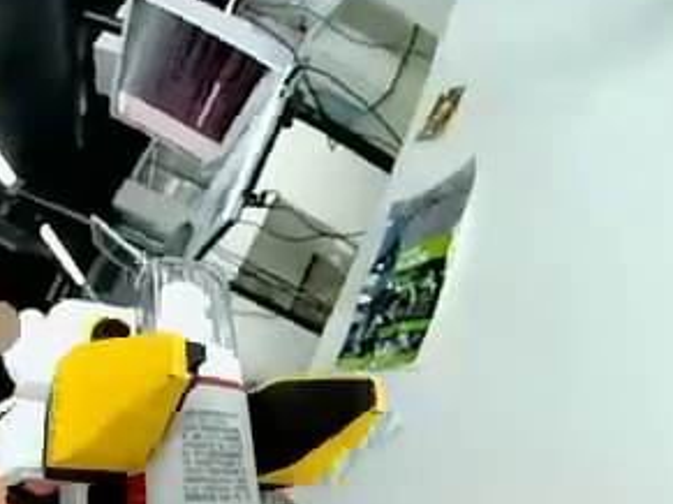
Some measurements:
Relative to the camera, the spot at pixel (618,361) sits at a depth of 16.6 cm.
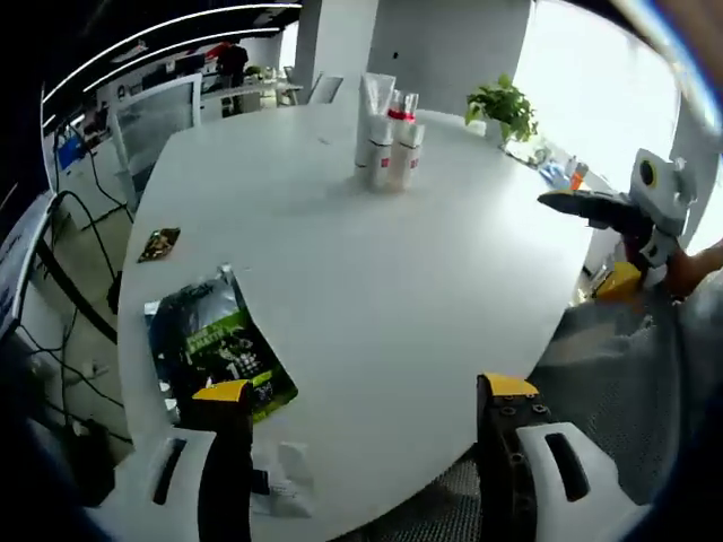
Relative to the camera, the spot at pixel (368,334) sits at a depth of 20.6 cm.
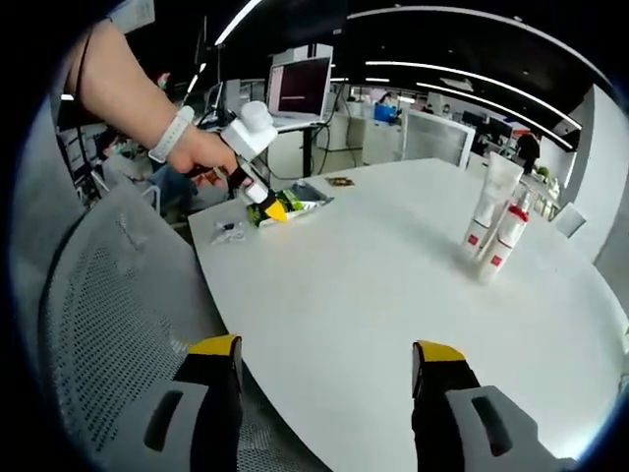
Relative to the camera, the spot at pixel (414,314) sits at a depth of 22.2 cm.
